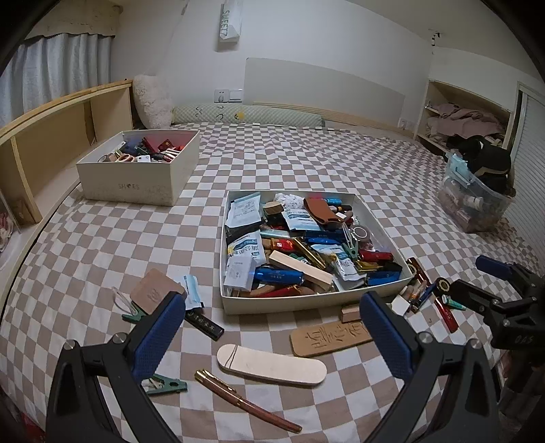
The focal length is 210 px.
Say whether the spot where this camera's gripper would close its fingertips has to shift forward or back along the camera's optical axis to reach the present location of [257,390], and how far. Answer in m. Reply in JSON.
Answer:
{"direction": "forward", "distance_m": 0.065}

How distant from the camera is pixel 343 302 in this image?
0.292m

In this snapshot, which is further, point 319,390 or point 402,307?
point 402,307

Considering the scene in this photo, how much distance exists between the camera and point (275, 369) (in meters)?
0.210

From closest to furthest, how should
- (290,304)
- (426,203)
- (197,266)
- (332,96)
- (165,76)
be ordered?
(290,304) → (197,266) → (426,203) → (165,76) → (332,96)

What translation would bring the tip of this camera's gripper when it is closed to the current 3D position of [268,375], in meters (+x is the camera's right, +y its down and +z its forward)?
(-0.002, 0.130, 0.072)

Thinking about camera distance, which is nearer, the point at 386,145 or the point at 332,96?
the point at 386,145

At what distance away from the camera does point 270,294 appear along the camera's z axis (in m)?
0.272

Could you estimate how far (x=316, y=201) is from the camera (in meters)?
0.431

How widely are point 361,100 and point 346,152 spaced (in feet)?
2.249

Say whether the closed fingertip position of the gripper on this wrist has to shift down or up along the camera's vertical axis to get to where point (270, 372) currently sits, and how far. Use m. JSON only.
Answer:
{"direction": "down", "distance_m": 0.128}

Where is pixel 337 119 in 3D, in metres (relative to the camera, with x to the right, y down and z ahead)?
(0.457, -0.777, 1.228)

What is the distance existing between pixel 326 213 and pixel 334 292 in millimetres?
174

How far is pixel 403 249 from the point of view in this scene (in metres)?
0.412

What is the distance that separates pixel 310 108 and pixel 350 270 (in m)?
1.218

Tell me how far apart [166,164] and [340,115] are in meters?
1.256

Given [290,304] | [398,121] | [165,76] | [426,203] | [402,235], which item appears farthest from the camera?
[398,121]

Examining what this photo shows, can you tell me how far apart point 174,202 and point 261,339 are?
37.8cm

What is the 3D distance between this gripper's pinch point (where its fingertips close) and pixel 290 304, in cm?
15.4

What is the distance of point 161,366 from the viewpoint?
7.64 inches

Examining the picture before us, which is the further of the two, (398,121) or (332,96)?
(398,121)

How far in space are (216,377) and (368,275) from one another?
26.0cm

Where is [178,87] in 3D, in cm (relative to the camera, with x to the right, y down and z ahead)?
(-55.6, -88.3, 94.8)

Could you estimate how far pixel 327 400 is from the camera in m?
0.187

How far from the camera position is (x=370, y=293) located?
101mm

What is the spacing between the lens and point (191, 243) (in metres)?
0.378

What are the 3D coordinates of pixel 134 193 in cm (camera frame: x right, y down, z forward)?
(-33.6, -9.8, 42.9)
